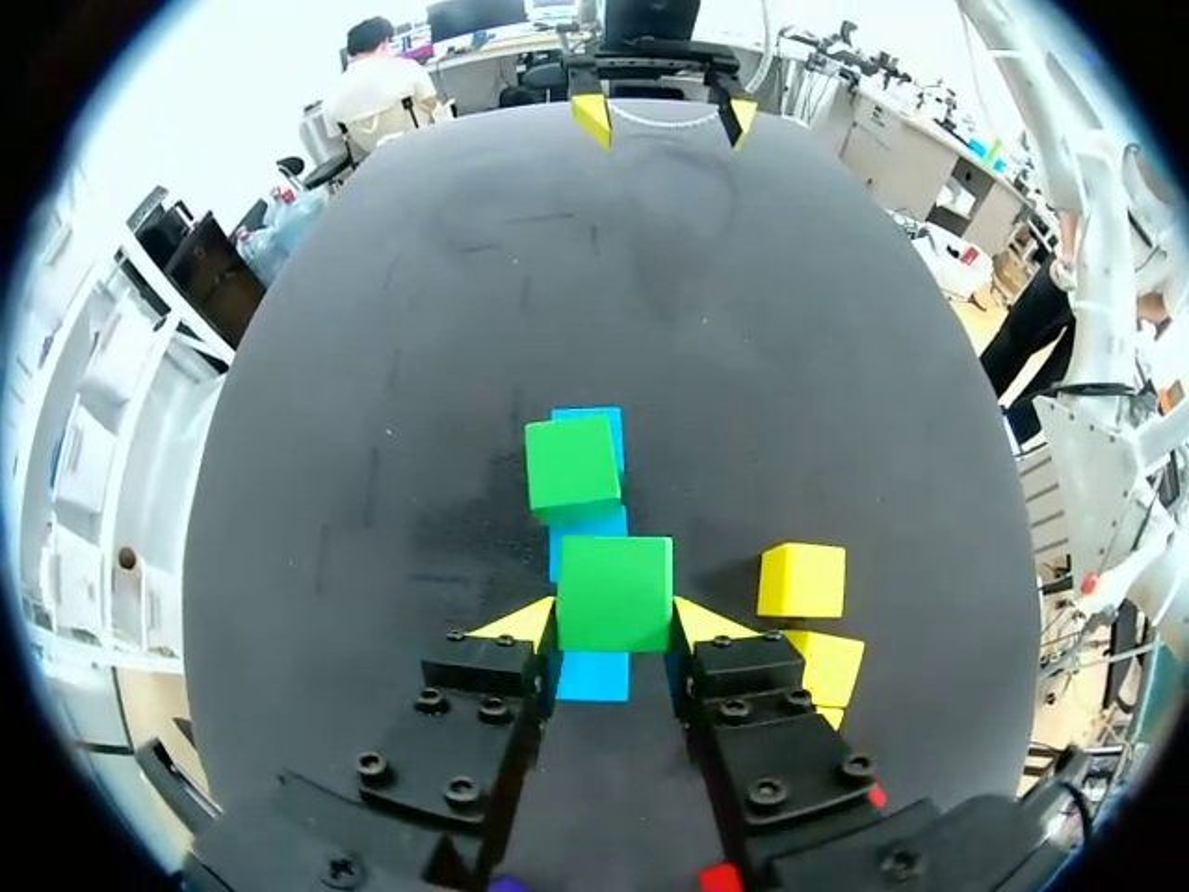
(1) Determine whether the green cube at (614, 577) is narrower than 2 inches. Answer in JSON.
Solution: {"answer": true}
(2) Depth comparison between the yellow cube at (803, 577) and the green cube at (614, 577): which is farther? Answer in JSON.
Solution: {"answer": "yellow cube"}
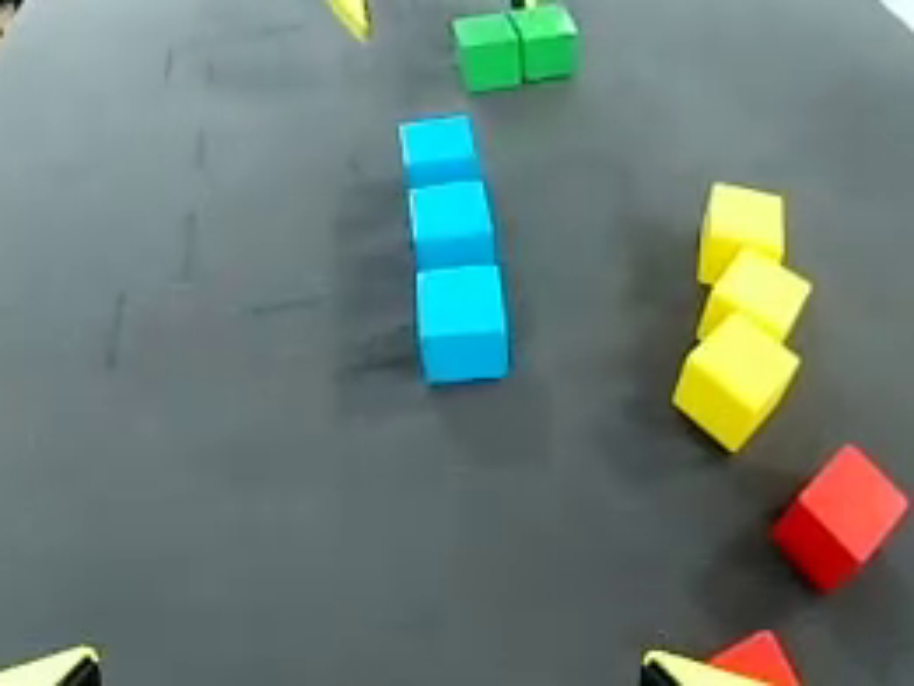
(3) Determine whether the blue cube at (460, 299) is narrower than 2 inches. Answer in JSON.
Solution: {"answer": true}
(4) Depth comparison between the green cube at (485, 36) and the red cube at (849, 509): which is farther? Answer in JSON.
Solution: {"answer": "green cube"}
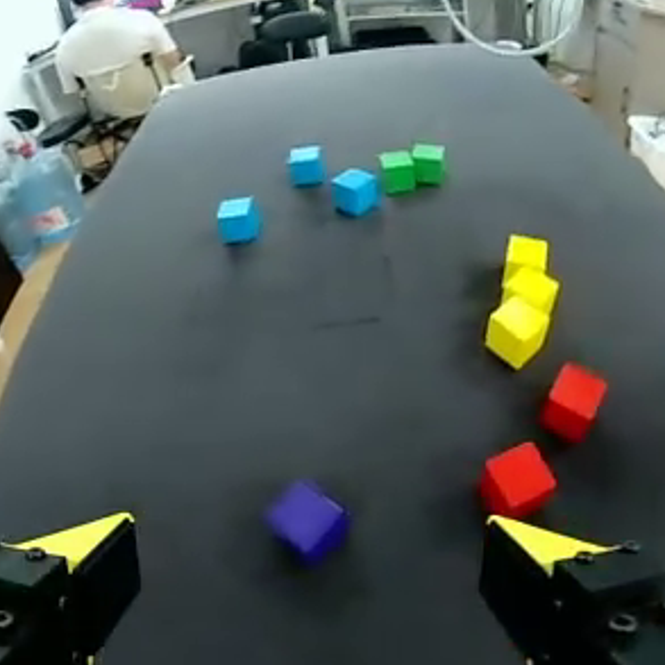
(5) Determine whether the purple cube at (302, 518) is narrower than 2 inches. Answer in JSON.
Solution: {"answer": true}
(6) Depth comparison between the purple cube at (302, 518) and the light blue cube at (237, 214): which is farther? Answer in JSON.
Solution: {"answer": "light blue cube"}
